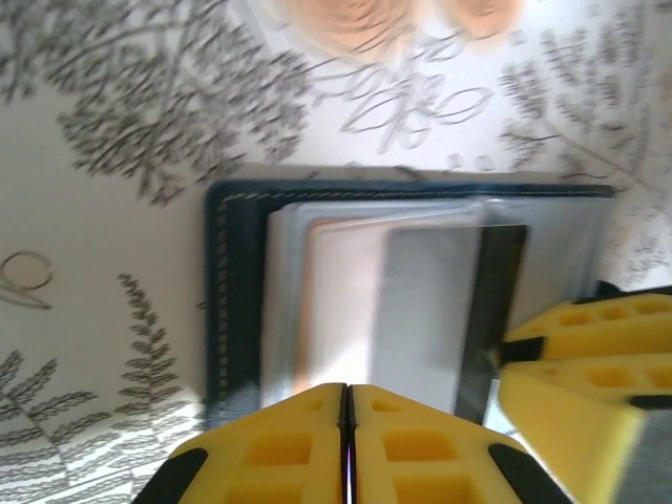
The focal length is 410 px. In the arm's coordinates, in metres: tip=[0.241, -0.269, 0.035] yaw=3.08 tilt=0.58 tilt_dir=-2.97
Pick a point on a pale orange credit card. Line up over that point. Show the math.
Pale orange credit card: pixel (341, 299)
Going straight down, the gripper lands at: (313, 368)
Offset right in the picture ~ 0.009 m
Offset up in the picture ~ 0.018 m
Picture right, in the arm's axes = (cos(yaw), sin(yaw)) = (cos(3.08), sin(3.08)) = (-0.998, 0.062)
Picture up, in the arm's axes = (-sin(yaw), cos(yaw)) = (-0.062, -0.998)
Move = offset right * picture right + offset up * picture up = 0.009 * (-0.998, 0.062) + 0.018 * (-0.062, -0.998) = (-0.010, -0.017) m
Goal = tip + move = (0.241, -0.269) + (-0.010, -0.017) = (0.231, -0.286) m
Distance to move = sqrt((-0.010)**2 + (-0.017)**2) = 0.01972 m
Already lined up (within 0.02 m)? 0.01972 < 0.02, so yes
